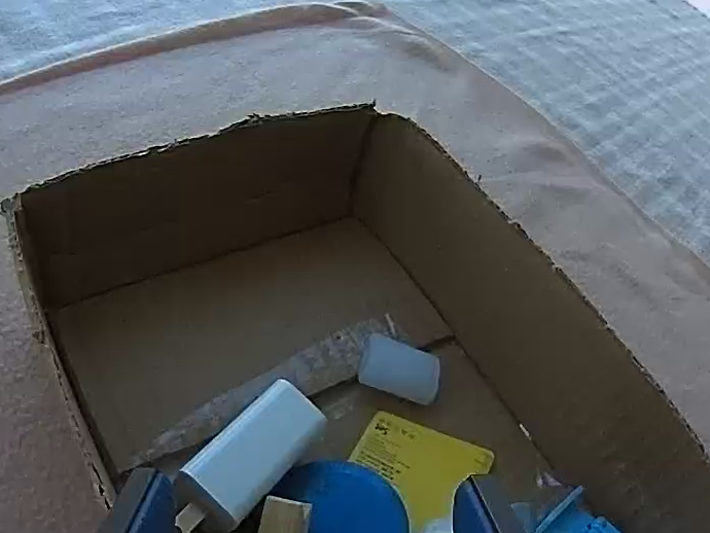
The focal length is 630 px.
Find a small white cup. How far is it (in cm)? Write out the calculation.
Pixel: (399, 367)
Opposite edges: (359, 354), (440, 385)
Size in the image = √((440 - 359)² + (385 - 354)²) = 87 px
Physical size ≈ 3.4 cm
Depth = focal length × physical size / size in the image = 630 × 3.4 / 87 = 24.6 cm
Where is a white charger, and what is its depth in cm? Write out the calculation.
Pixel: (250, 458)
Opposite edges: (216, 436), (271, 490)
Size in the image = √((271 - 216)² + (490 - 436)²) = 77 px
Physical size ≈ 2.3 cm
Depth = focal length × physical size / size in the image = 630 × 2.3 / 77 = 18.8 cm
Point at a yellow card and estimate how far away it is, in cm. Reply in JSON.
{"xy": [420, 448], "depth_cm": 23.4}
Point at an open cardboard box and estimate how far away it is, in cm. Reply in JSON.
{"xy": [610, 376], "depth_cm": 21.2}
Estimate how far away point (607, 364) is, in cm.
21.2
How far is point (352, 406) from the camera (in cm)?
24.3
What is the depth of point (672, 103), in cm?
50.5
